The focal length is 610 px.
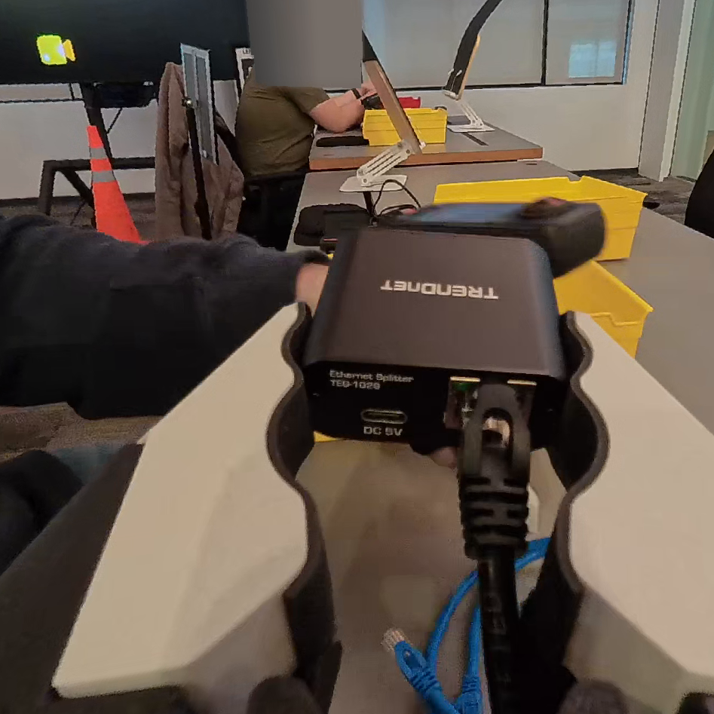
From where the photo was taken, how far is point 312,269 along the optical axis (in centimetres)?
41.0

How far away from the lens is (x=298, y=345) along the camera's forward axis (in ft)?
0.403

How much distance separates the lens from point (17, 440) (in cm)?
196.9

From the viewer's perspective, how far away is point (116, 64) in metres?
3.576

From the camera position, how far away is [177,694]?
6.3 cm

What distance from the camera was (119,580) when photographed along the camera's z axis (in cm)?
7.5

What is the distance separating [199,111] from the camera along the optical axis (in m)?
1.899

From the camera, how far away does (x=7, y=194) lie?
16.423 feet
